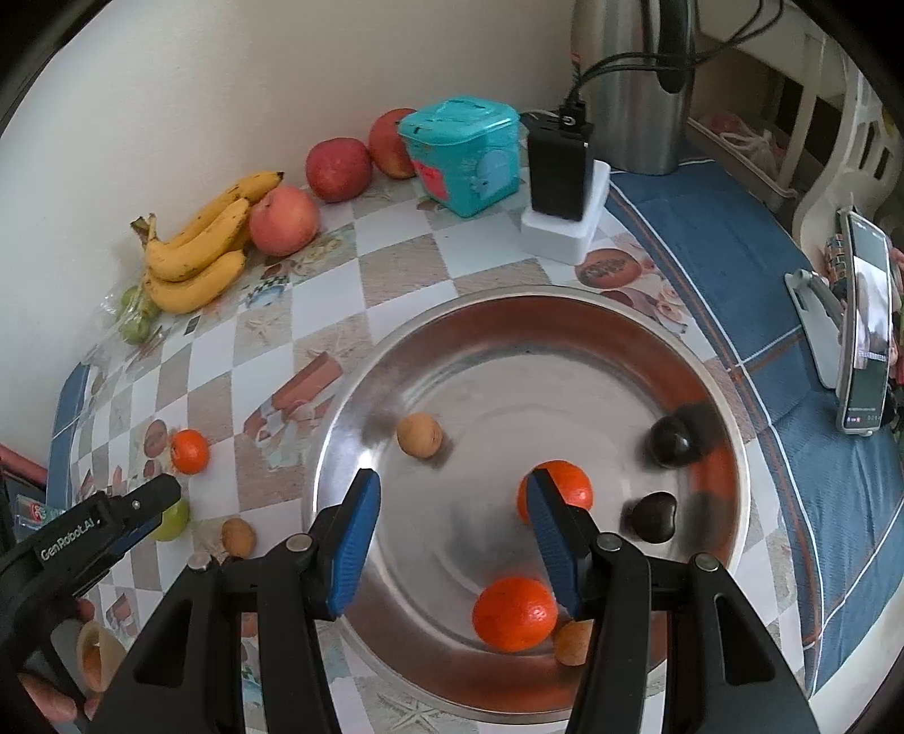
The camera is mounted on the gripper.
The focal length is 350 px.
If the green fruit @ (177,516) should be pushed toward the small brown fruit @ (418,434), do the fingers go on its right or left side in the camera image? left
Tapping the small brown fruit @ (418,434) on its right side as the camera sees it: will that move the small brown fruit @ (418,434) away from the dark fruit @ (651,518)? yes
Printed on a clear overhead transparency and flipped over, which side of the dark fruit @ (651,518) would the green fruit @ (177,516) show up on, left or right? right
